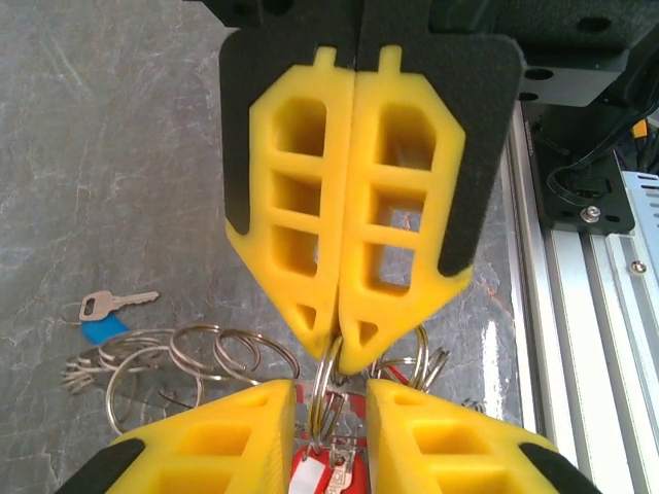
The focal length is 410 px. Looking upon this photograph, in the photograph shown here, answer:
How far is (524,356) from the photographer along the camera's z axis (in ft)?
0.886

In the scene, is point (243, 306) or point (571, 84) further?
point (243, 306)

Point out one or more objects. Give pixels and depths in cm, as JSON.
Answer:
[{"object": "lone key", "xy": [103, 305], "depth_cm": 28.8}]

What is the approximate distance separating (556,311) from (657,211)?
0.137 m

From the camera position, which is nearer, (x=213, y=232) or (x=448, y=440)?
(x=448, y=440)

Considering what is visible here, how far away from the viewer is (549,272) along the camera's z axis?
0.306 meters

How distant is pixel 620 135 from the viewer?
31.3 centimetres

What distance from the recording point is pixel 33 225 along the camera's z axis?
12.89 inches

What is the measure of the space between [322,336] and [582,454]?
23.9 centimetres

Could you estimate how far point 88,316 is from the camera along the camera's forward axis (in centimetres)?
28.2

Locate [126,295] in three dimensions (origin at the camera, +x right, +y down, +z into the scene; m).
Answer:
(-0.145, 0.035, 0.294)

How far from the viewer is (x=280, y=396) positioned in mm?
80

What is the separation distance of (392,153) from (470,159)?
0.019 meters

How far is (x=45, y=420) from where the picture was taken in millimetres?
250

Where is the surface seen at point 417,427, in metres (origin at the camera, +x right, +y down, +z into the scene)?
(0.016, 0.032, 0.071)

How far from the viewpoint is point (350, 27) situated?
0.068 meters

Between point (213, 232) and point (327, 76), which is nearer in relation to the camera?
point (327, 76)

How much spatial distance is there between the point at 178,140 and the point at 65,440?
257 millimetres
